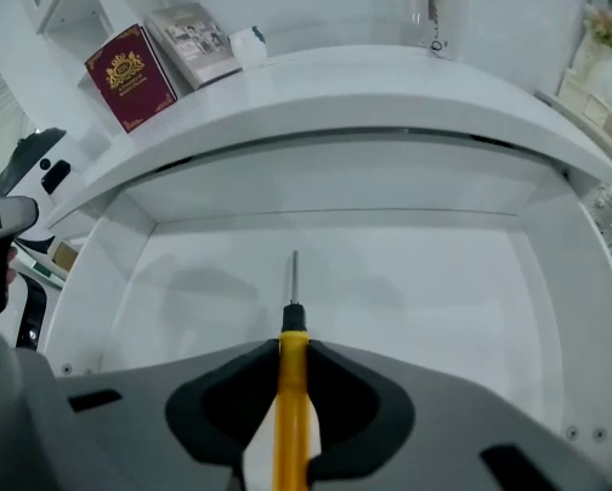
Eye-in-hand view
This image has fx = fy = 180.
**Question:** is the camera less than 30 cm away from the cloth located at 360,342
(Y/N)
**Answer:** I can't see the cloth here.

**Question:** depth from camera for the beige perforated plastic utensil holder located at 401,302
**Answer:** I can't spot any beige perforated plastic utensil holder.

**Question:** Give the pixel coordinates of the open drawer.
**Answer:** 424,292

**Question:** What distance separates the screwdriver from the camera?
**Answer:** 8.5 cm

